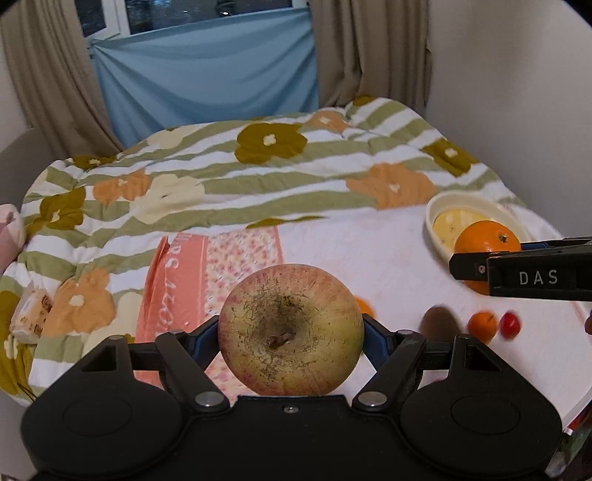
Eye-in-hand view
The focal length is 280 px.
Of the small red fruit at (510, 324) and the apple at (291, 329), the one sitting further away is the small red fruit.
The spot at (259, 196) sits 78.6 centimeters from the camera.
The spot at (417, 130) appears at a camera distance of 99.4 centimeters.
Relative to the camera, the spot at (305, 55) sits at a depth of 119.3 centimeters.
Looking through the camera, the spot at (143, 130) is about 127.2 centimeters away.
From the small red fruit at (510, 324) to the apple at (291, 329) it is 30.8 centimeters.
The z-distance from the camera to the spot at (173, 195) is 80.9 centimeters.
